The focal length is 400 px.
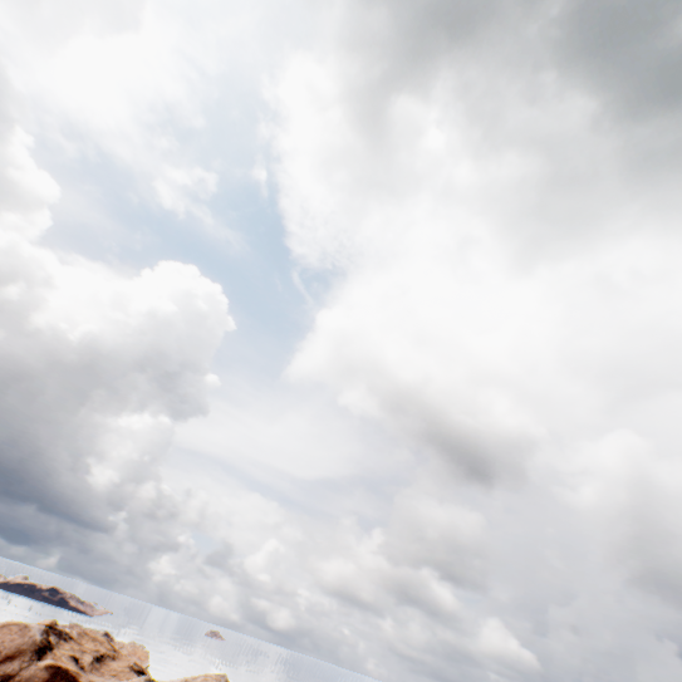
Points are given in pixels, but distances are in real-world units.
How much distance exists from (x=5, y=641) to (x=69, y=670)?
672 cm

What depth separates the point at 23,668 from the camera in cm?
3384

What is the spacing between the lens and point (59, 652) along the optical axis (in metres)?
37.4

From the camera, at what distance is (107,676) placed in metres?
40.1

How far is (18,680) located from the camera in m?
33.2

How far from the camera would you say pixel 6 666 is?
33760 mm

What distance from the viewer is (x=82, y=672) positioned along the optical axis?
3665cm

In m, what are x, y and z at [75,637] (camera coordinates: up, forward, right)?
(-36.20, 49.38, -32.66)

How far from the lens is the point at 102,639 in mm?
53424

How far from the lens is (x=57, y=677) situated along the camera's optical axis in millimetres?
33628

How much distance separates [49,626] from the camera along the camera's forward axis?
41669 millimetres

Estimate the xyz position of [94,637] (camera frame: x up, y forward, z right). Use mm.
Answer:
(-38561, 52627, -32326)

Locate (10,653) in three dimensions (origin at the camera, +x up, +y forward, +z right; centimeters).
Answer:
(-2680, 3460, -2853)
